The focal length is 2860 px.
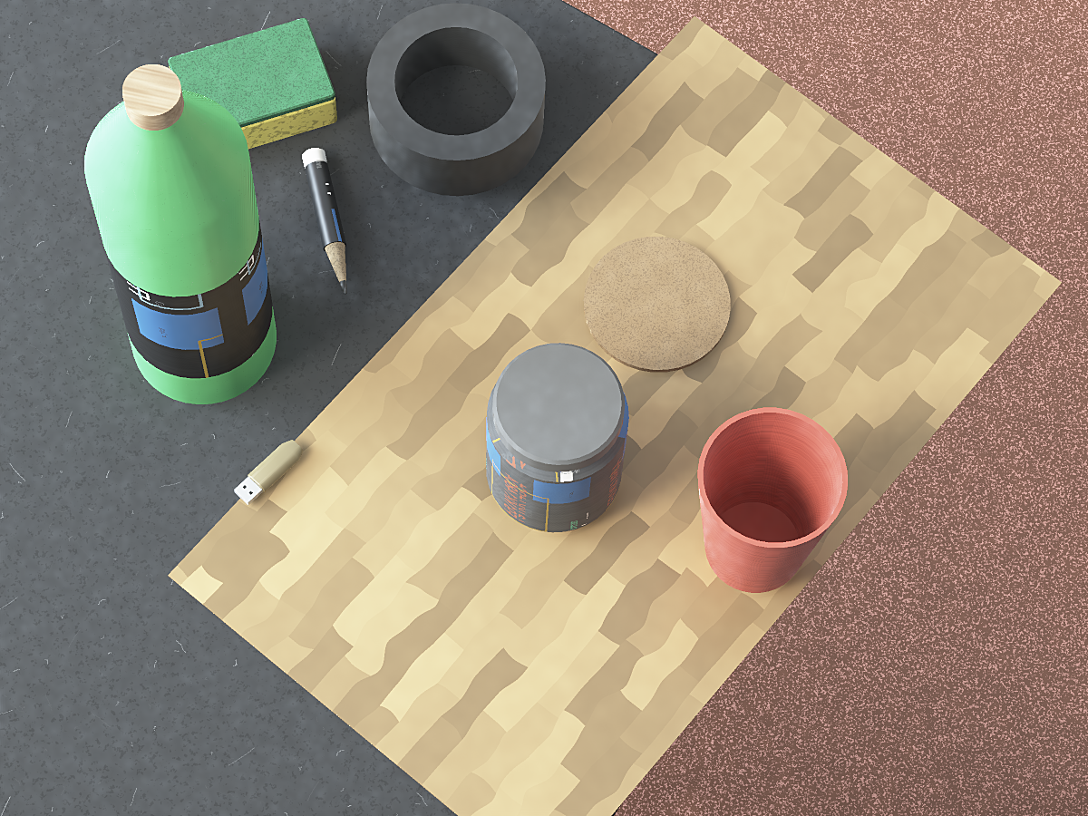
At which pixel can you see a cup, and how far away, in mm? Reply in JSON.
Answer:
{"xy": [767, 495], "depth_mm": 1697}

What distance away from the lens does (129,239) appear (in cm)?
152.9

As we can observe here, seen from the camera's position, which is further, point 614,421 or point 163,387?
point 163,387

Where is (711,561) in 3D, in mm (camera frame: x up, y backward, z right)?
(-90, -1681, 98)

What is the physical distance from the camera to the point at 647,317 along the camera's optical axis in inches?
68.94

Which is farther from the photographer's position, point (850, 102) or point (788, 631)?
point (850, 102)

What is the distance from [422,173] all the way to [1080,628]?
990mm

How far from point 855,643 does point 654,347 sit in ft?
2.72

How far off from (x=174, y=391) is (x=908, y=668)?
98.2 cm

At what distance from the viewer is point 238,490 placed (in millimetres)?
1698

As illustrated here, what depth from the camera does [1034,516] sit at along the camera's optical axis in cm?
255.8

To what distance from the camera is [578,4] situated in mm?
2749

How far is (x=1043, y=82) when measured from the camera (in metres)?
2.73

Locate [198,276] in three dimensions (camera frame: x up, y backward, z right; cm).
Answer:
(7.2, -156.6, -18.9)

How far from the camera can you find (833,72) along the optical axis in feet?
8.95

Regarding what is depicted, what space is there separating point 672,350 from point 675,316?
0.074 ft

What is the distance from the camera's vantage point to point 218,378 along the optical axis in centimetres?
169.6

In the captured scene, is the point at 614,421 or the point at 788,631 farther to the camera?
the point at 788,631
